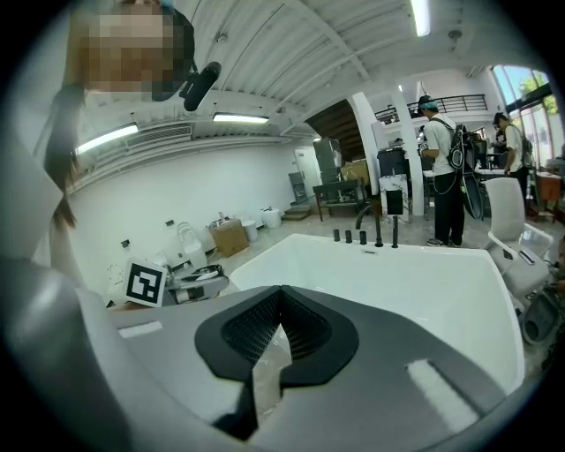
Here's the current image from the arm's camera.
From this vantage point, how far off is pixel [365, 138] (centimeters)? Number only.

230.1

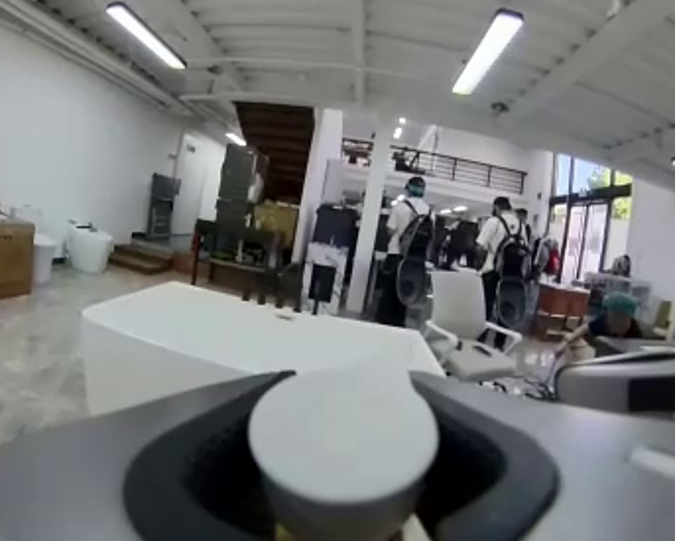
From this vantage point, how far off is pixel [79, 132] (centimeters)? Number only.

262.6

